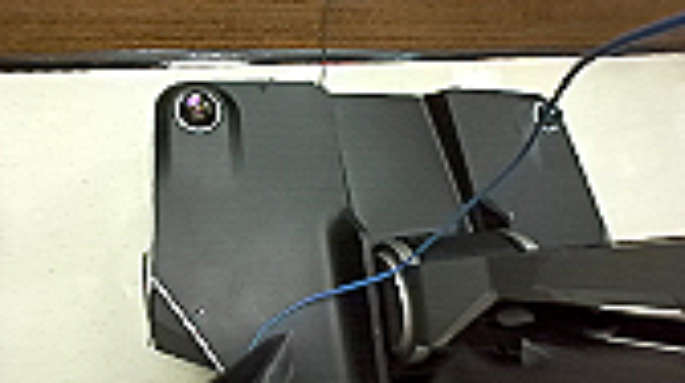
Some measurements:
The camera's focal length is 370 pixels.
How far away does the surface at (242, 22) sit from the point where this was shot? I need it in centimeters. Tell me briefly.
From where the picture was taken, the surface at (242, 22) is about 78.2 centimeters away.
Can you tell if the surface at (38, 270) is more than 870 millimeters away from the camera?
No.
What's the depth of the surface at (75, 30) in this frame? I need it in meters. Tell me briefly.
The z-distance from the camera to the surface at (75, 30) is 0.698 meters.
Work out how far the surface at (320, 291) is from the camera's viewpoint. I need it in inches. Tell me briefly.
The surface at (320, 291) sits 16.6 inches from the camera.
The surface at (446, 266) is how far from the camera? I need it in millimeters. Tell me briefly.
The surface at (446, 266) lies at roughly 339 millimeters from the camera.
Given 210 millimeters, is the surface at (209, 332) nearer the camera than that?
No.
